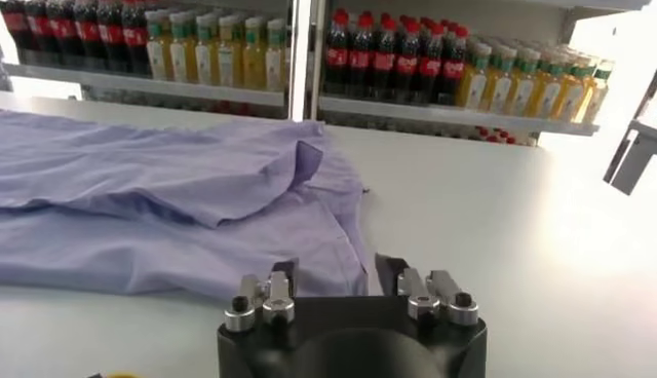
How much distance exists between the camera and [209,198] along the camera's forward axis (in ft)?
1.050

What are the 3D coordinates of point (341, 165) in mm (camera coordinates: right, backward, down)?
(12, -436, -35)

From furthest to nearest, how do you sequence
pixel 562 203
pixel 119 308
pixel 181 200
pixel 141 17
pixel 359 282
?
pixel 141 17 → pixel 562 203 → pixel 181 200 → pixel 359 282 → pixel 119 308

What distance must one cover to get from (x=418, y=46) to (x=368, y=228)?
0.848m

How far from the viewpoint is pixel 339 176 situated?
0.408 meters

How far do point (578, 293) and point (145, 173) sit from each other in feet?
1.396

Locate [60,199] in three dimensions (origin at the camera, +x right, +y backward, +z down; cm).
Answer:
(-24.5, -30.4, 0.6)

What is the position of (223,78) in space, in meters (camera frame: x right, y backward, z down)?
(-0.339, -1.057, -0.356)

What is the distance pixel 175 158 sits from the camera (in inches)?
15.90

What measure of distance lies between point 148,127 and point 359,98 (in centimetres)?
70.6

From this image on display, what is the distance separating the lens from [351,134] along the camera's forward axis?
551 millimetres

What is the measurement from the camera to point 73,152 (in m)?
0.399

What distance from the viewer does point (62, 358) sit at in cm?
19.0

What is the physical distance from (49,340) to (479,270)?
12.13 inches

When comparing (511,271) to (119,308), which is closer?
(119,308)

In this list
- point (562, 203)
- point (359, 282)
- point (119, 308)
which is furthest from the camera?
point (562, 203)

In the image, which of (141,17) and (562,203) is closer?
(562,203)

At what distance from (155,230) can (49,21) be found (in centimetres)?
113.4

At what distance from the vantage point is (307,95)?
1.014 metres

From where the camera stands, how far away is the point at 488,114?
3.433ft

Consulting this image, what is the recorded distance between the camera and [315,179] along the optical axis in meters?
0.389

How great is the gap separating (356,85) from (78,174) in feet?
2.766

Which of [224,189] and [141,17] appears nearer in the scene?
[224,189]
